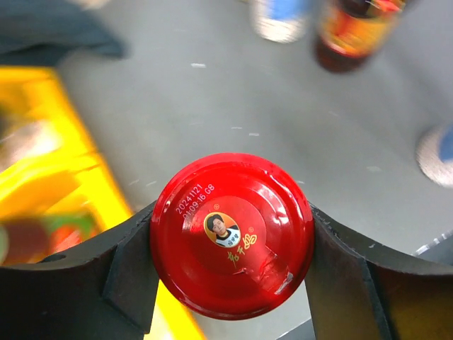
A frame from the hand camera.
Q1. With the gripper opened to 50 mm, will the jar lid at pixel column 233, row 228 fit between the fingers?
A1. no

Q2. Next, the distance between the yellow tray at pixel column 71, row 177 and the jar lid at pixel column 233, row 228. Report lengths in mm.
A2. 249 mm

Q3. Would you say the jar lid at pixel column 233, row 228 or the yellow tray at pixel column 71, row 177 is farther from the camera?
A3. the yellow tray

